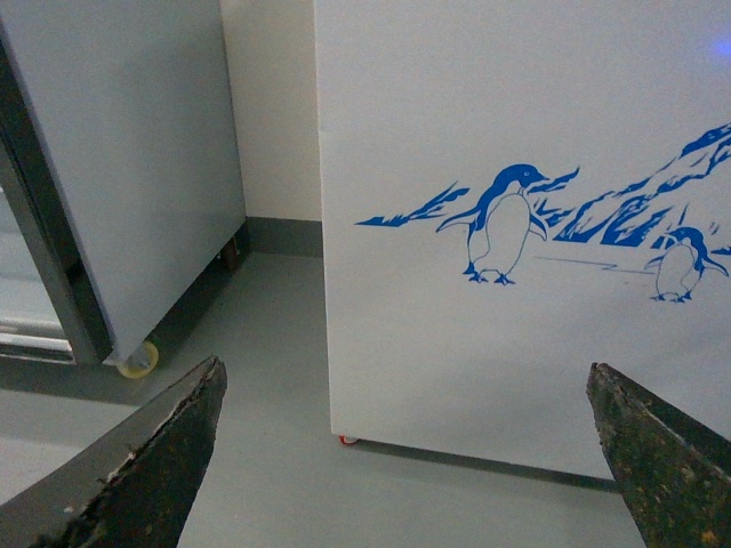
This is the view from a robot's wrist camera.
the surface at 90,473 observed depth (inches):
2.5
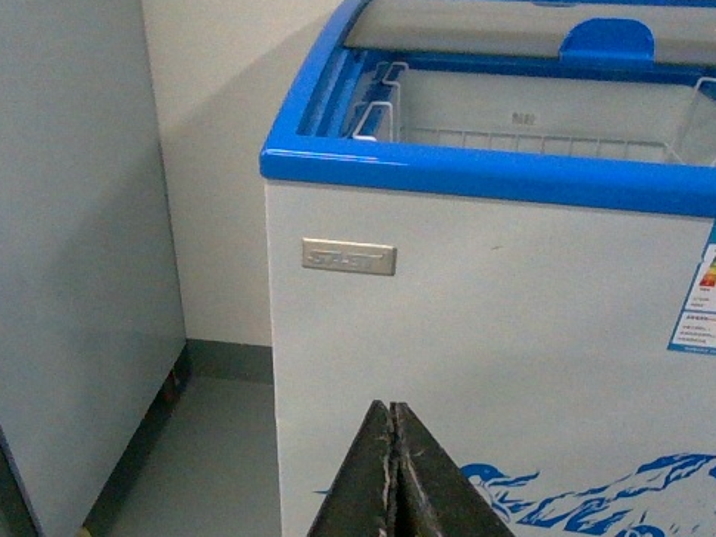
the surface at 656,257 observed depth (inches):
15.8
